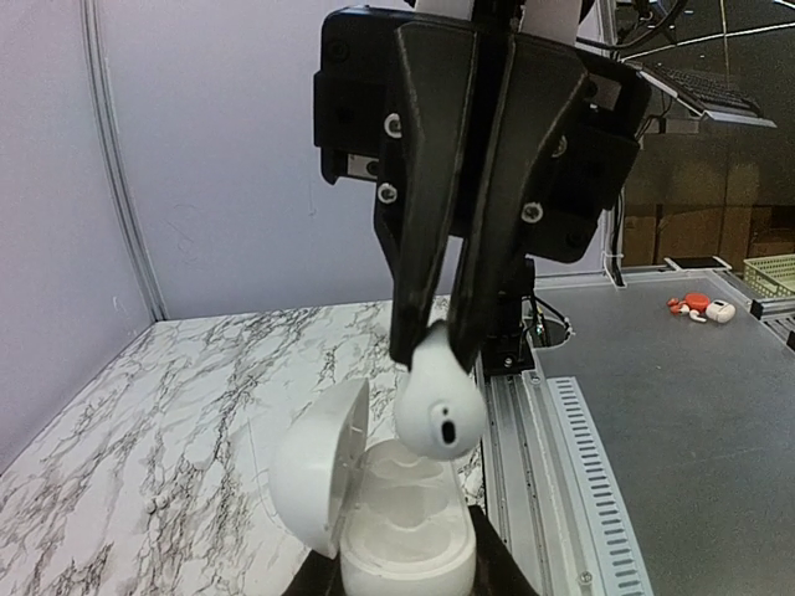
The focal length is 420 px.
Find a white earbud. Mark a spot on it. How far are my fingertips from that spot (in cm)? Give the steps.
Where the fingertips would meet: at (409, 524), depth ≈ 9.3 cm
White earbud: at (440, 410), depth ≈ 5.5 cm
Forward = object depth - fingertip depth = 5.5 - 9.3 = -3.8 cm
Right of the fingertips ≈ 0.4 cm
Down from the fingertips ≈ -3.9 cm
Distance = √(forward² + right² + down²) = √((-3.8)² + 0.4² + (-3.9)²) = 5.5 cm
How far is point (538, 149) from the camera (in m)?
0.074
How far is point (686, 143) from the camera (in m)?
2.041
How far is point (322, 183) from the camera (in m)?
0.751
